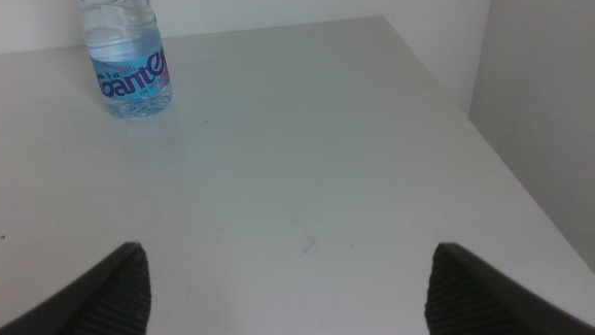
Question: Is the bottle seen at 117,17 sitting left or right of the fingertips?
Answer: left

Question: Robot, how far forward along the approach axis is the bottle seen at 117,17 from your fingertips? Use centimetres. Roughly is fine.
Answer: around 32 centimetres

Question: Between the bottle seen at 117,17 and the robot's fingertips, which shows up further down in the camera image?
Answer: the robot's fingertips

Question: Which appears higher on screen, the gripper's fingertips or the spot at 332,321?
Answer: the gripper's fingertips

